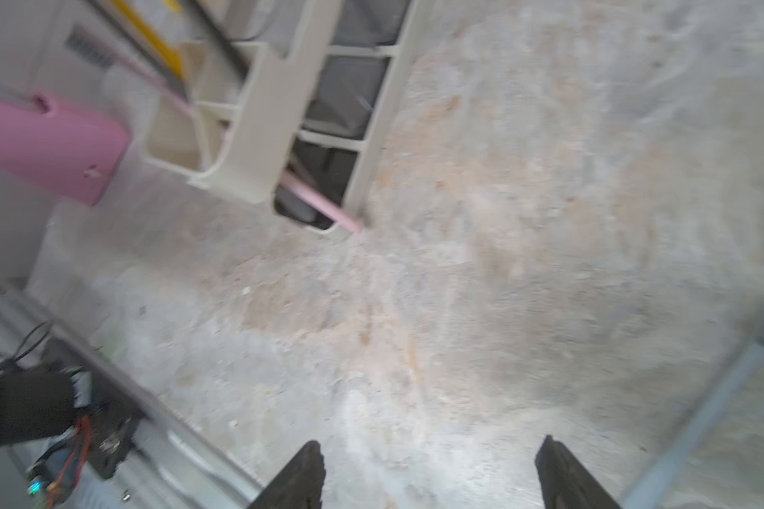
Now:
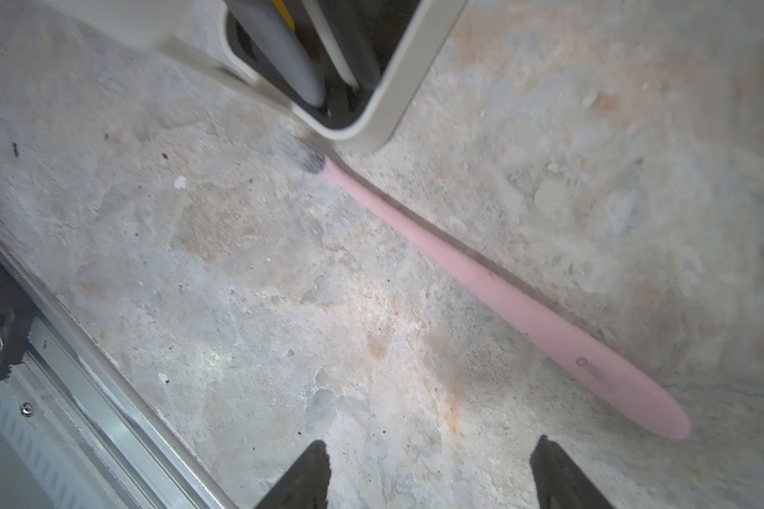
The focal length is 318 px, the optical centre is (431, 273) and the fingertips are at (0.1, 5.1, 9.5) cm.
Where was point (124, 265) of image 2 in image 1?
[209, 354]
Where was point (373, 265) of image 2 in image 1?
[356, 293]
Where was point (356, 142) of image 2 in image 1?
[336, 233]
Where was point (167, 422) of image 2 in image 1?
[234, 459]
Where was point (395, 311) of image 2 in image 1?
[371, 313]
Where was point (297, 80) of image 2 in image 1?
[306, 212]
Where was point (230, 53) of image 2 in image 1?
[273, 215]
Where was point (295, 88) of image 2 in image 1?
[306, 216]
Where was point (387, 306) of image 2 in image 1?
[366, 312]
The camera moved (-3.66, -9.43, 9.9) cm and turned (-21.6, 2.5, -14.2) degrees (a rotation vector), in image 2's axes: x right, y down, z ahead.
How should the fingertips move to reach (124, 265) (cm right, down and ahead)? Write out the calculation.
Same point in image 1: (209, 354)
Lens distortion: small, but non-square pixels can throw off triangulation
Depth by eye ≈ 19.8 cm
Right of the camera = (x - centre x) * depth / focal length = (124 - 431) * 19.8 / 318 = -19.1 cm
Down from the camera = (y - centre y) * depth / focal length = (265 - 273) * 19.8 / 318 = -0.5 cm
Offset = (right, down, depth) - fingertips = (-19.1, -0.5, 19.8) - (0.1, 5.1, 9.5) = (-19.2, -5.6, 10.3) cm
Between the fingers? no
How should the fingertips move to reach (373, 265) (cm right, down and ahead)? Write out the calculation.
Same point in image 1: (356, 293)
Lens distortion: small
With the camera's turn undone = (356, 293) rotated by (21.6, -2.5, 14.2) degrees = (349, 147)
Disparity in y = 147 - 265 = -118 px
Pixels from centre = 147 - 273 = -126 px
Depth = (focal length * move down - pixels from centre * move ahead) / disparity = (318 * (-9.43) - (-126) * 9.9) / (-118) = (-2998.74 - (-1247.4)) / (-118) = -1751.34 / (-118) = 14.8 cm
Right of the camera = (x - centre x) * depth / focal length = (373 - 431) * 14.8 / 318 = -2.7 cm
Down from the camera = (y - centre y) * depth / focal length = (265 - 273) * 14.8 / 318 = -0.4 cm
Offset = (right, down, depth) - fingertips = (-2.7, -0.4, 14.8) - (0.1, 5.1, 9.5) = (-2.8, -5.5, 5.3) cm
Between the fingers? no
